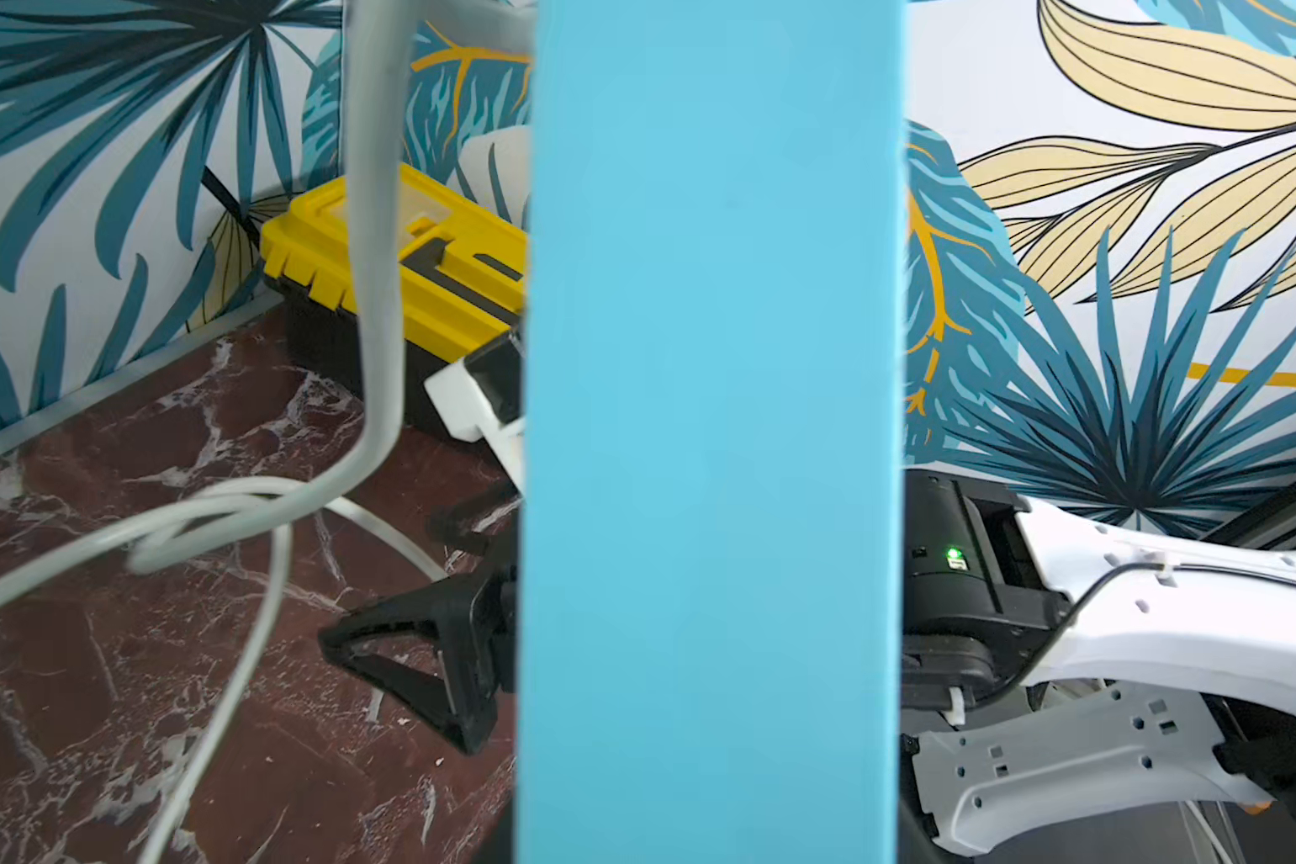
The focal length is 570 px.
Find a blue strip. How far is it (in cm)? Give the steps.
Location: (713, 312)
Opposite edges: (528, 361), (901, 365)
Apparent span = sqrt((901 - 528)**2 + (365 - 361)**2) = 373 px
Real span ~ 3.4 cm
Depth = focal length * real span / apparent span = 570 * 3.4 / 373 = 5.2 cm
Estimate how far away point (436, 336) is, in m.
0.505
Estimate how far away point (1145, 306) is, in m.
0.511
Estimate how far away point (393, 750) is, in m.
0.426
